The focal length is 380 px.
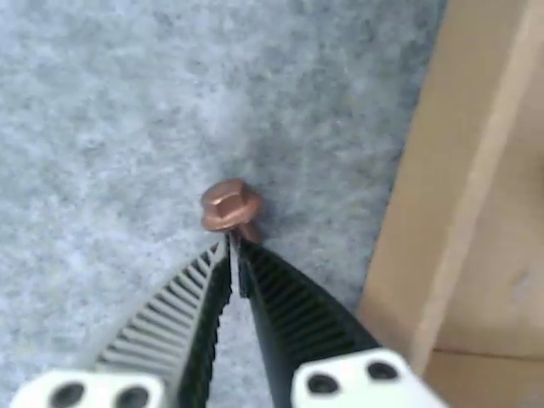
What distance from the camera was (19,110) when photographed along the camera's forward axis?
0.114 metres

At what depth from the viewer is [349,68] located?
0.383 feet

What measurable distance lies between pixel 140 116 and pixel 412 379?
0.326ft

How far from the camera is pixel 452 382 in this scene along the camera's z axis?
13.8cm

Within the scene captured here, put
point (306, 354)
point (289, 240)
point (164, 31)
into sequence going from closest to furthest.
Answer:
point (306, 354), point (164, 31), point (289, 240)

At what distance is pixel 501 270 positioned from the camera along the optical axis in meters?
0.143

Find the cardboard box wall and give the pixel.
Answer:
(450,169)

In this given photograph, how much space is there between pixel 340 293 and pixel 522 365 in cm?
8.1

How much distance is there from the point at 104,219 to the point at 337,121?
0.270 feet

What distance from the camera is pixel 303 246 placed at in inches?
5.31

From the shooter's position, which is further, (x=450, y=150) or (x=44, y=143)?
(x=44, y=143)

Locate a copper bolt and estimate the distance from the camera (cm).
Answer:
(231, 206), 11.0 cm

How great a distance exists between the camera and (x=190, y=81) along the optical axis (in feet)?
0.375

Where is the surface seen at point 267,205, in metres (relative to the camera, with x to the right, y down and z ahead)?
(-0.001, 0.000, 0.129)

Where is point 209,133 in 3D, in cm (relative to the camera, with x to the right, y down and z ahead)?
(-1.9, -2.2, 12.0)

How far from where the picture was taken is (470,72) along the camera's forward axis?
0.300ft

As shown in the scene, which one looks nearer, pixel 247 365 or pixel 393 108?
pixel 393 108

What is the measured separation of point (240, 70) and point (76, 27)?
47 millimetres

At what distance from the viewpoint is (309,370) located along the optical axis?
7.4 centimetres
